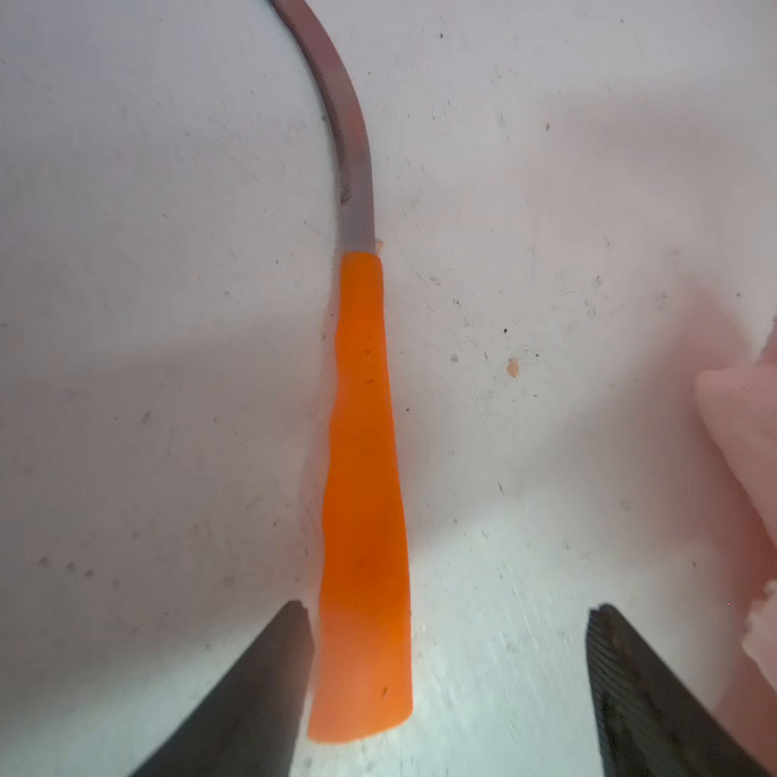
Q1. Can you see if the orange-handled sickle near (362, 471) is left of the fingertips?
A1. yes

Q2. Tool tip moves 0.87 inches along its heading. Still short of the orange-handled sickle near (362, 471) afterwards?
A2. yes

